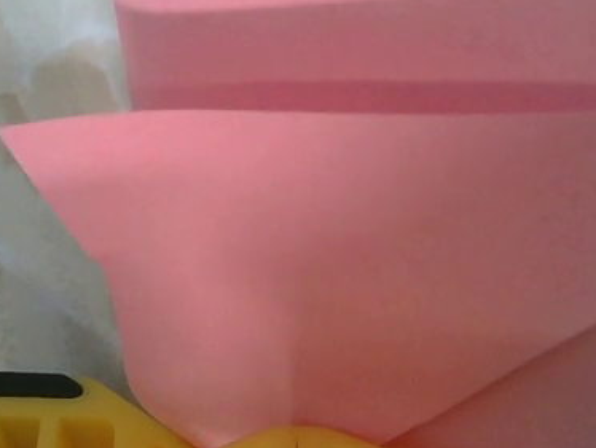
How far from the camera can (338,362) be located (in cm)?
8.3

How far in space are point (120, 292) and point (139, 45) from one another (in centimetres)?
4.3

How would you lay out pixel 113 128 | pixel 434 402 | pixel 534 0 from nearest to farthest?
pixel 534 0 → pixel 434 402 → pixel 113 128

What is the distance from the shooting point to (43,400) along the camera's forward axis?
10.9cm

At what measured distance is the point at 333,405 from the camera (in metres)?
0.087

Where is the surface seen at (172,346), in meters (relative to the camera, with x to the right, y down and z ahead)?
(-0.021, 0.021, 0.105)

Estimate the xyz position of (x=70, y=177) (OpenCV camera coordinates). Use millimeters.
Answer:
(-39, -8, 107)

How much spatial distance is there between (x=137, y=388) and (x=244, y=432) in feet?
0.084

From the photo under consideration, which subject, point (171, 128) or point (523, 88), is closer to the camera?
point (523, 88)

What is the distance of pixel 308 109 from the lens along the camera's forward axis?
0.251 feet

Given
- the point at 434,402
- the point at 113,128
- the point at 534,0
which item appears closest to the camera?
the point at 534,0

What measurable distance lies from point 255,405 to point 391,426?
0.92 inches

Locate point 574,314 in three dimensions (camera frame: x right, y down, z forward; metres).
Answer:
(0.028, 0.009, 0.063)

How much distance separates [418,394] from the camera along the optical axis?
7.8 cm

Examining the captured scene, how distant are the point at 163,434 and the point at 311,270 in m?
0.046

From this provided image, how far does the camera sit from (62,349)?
141 mm

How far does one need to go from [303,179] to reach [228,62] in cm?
1.9

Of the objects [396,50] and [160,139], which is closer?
[396,50]

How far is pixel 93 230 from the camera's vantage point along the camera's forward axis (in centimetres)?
10.9

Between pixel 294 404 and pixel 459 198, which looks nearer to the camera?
pixel 459 198

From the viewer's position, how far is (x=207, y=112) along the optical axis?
0.085 metres

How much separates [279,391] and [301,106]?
42 millimetres

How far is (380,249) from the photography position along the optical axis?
0.074 m
